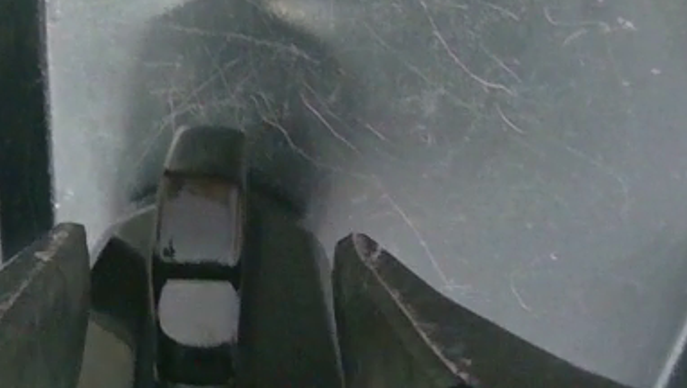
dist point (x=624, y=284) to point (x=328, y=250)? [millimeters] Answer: Around 97 mm, point to point.
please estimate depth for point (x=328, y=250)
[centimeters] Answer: 25.2 cm from the camera.
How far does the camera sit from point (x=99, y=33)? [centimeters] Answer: Depth: 20.6 cm.
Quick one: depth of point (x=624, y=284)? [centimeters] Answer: Point (x=624, y=284) sits about 26.9 cm away.
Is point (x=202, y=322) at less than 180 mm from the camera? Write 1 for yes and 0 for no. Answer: 1
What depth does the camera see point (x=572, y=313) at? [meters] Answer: Looks like 0.274 m.
